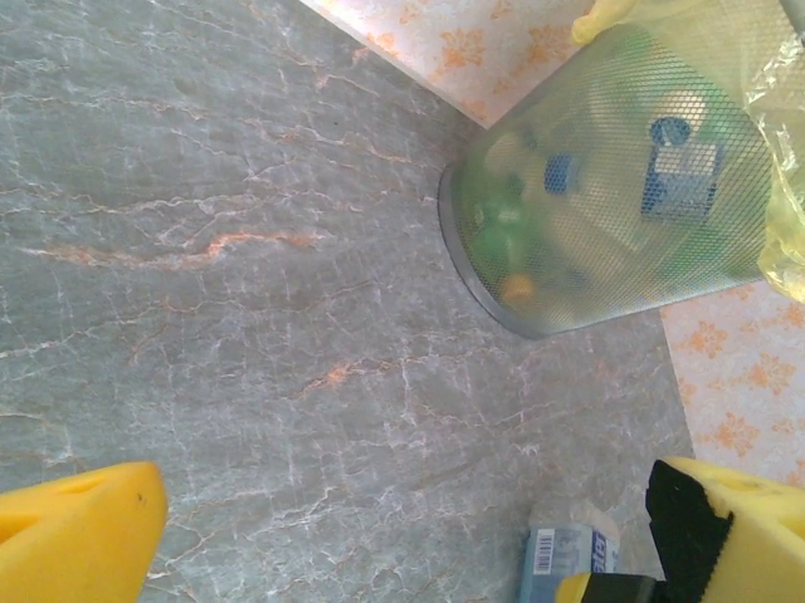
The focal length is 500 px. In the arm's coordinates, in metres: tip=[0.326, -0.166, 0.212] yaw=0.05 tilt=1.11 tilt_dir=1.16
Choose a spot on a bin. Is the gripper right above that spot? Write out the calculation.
Bin: at (605, 187)
Going straight down, the gripper lands at: (123, 527)
Offset right in the picture ≈ 0.221 m
Offset up in the picture ≈ 0.217 m
Picture right, in the arm's axes = (cos(yaw), sin(yaw)) = (cos(0.05), sin(0.05)) = (0.999, 0.050)
Picture up, in the arm's axes = (-sin(yaw), cos(yaw)) = (-0.050, 0.999)
Move = offset right × picture right + offset up × picture up = 0.221 × (0.999, 0.050) + 0.217 × (-0.050, 0.999) = (0.210, 0.228) m
Target = tip + move = (0.326, -0.166) + (0.210, 0.228) = (0.536, 0.062) m
Length of the move = √(0.210² + 0.228²) = 0.310 m
Lined up (within 0.02 m)? 0.310 ≥ 0.02, so no
